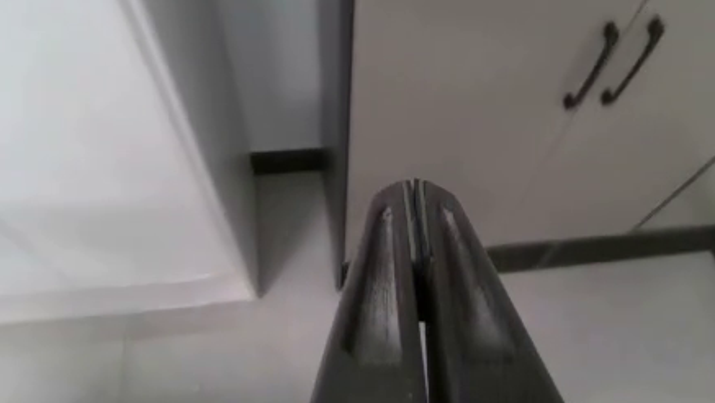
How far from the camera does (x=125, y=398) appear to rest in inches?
36.21

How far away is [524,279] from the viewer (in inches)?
43.18

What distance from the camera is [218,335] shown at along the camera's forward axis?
0.98 meters

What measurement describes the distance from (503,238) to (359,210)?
0.32m

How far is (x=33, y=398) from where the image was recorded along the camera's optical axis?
2.994 feet

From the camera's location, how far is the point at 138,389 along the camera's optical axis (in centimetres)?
92.9

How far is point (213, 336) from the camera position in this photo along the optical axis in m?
0.98

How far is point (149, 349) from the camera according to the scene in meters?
0.96

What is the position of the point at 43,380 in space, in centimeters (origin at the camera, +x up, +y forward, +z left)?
(-31.3, 92.7, 54.6)

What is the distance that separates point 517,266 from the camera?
1066 mm

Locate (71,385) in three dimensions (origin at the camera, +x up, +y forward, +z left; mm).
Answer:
(-321, 926, 498)

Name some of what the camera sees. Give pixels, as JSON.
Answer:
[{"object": "floor", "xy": [638, 377]}]
